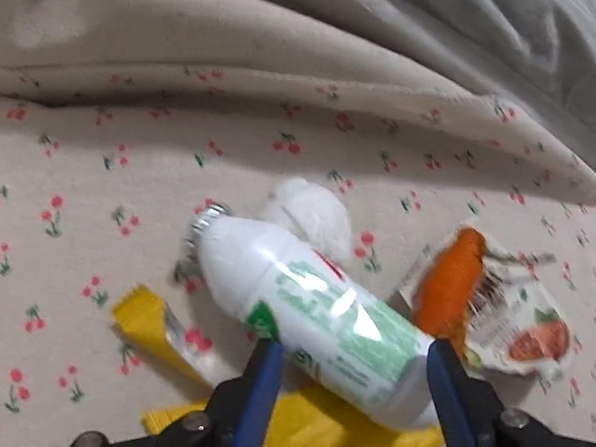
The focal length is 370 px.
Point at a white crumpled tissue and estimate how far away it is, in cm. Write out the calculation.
Location: (314, 209)
Opposite edges: (272, 190), (354, 240)
Size in the image = √((354 - 272)² + (240 - 190)²) = 96 px
Physical size ≈ 4.2 cm
Depth = focal length × physical size / size in the image = 370 × 4.2 / 96 = 16.2 cm
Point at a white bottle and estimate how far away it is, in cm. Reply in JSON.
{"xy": [308, 313], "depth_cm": 11.9}
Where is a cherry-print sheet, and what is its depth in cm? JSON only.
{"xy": [35, 252], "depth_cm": 12.1}
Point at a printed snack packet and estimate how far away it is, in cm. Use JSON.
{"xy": [527, 337], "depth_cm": 18.4}
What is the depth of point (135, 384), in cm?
12.5
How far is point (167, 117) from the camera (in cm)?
15.9
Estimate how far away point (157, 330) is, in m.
0.12
